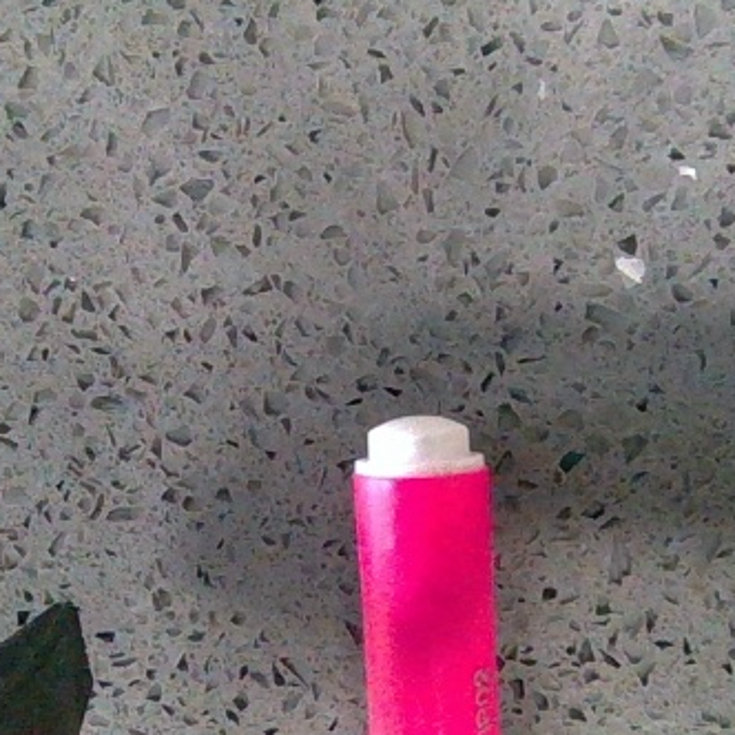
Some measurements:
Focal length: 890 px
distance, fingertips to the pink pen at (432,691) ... 0.6 centimetres
